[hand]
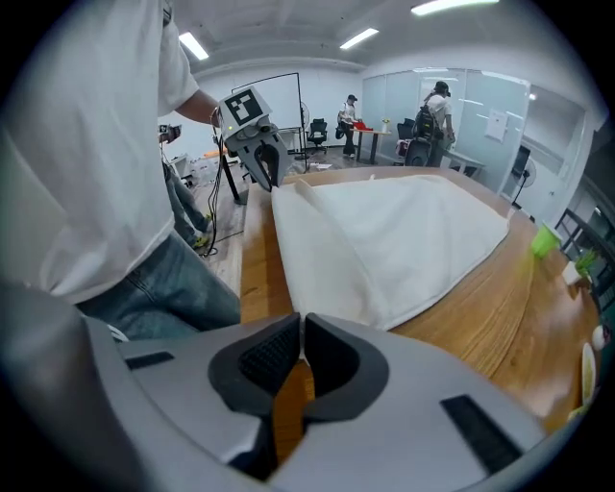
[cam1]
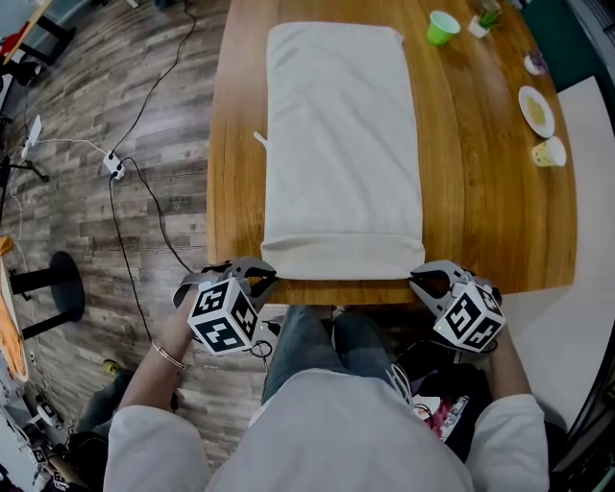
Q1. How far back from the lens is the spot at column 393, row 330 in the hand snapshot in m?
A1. The spot at column 393, row 330 in the hand snapshot sits about 0.115 m away.

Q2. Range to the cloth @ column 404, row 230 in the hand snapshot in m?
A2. Roughly 0.189 m.

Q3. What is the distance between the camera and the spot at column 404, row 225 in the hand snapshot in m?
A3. 0.197 m, roughly.

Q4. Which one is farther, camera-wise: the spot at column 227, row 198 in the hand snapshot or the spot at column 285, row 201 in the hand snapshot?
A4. My answer is the spot at column 227, row 198 in the hand snapshot.

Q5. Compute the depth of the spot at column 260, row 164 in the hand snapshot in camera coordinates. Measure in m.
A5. About 0.261 m.

